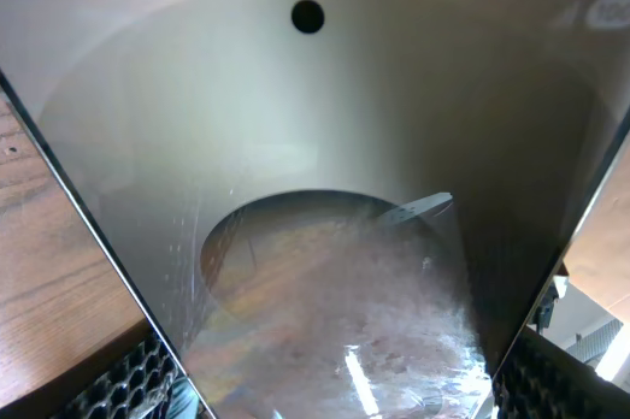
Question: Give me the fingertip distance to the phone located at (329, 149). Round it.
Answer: Distance is 2 inches.

